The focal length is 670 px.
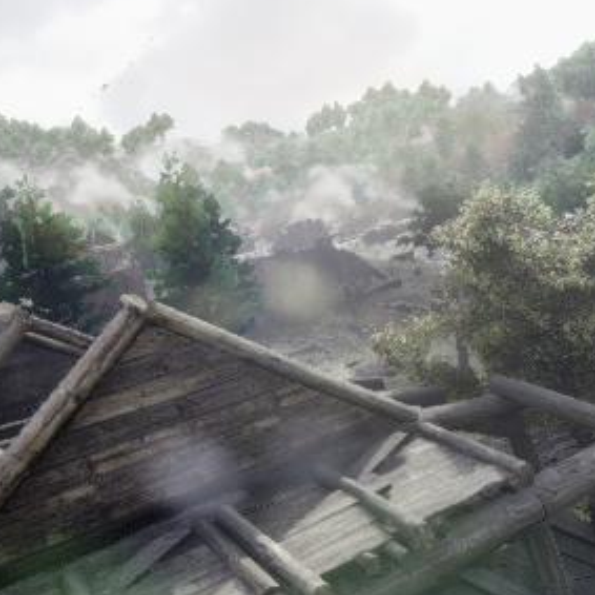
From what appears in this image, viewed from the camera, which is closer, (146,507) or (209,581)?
(209,581)

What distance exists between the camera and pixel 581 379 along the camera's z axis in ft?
45.8

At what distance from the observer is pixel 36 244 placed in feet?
111

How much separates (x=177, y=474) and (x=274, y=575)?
2.22 metres

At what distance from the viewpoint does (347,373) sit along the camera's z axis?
121 feet

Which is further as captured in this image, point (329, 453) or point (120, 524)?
point (329, 453)

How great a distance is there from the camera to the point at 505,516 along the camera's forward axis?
9.61 meters

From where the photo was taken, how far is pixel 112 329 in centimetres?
898

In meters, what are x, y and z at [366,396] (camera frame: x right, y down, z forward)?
(1.13, 1.71, 11.21)

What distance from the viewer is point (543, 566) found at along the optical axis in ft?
32.8

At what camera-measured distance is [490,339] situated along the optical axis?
1388 centimetres

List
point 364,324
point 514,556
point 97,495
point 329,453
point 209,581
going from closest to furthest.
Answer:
1. point 209,581
2. point 97,495
3. point 329,453
4. point 514,556
5. point 364,324

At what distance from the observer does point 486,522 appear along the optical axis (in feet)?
30.9

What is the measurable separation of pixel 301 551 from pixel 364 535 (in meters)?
0.91

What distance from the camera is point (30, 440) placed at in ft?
27.1

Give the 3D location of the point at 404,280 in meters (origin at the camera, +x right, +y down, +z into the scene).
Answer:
(10.25, -1.18, 67.15)

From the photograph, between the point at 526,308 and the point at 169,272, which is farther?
the point at 169,272

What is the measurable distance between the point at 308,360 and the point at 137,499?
32.5m

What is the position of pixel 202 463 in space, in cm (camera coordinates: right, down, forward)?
(-142, 250, 965)

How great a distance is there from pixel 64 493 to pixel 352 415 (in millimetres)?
4772

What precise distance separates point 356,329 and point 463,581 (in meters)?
38.9

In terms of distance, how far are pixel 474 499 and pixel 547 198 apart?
92.3ft

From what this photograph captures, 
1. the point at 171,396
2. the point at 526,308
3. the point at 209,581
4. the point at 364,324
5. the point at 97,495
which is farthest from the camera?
the point at 364,324
